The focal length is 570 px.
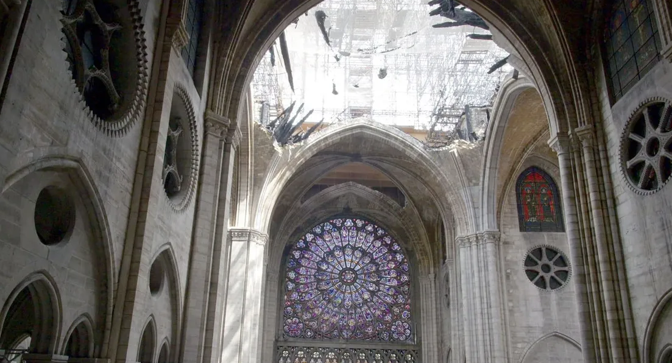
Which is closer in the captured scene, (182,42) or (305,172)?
(182,42)

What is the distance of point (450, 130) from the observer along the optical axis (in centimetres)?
2289

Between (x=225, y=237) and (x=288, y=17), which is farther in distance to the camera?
(x=288, y=17)

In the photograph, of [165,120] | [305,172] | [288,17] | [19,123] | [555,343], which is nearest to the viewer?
[19,123]

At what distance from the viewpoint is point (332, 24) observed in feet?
79.0

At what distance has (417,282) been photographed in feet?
87.9

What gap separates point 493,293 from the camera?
17.8 m

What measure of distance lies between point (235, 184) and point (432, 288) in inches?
434

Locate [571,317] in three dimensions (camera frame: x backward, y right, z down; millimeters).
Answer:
(-18131, 7443, 4281)

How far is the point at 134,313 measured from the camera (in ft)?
23.5

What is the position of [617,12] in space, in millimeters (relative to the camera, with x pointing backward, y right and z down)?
(-11046, 5385, -3233)

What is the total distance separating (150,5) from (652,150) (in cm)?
827

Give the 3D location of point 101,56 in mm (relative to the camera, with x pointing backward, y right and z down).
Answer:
(-7388, -3019, -1611)

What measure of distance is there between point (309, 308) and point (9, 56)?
2272 cm

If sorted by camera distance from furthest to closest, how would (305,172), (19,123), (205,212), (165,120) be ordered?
1. (305,172)
2. (205,212)
3. (165,120)
4. (19,123)

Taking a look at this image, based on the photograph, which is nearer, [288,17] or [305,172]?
[288,17]

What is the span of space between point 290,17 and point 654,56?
7315 millimetres

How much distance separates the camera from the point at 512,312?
18215mm

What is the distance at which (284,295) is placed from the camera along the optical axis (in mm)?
26440

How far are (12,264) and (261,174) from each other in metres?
13.9

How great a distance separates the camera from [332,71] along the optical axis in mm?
26484

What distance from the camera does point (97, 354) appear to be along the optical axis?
22.6 ft

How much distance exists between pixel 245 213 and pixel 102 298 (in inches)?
449
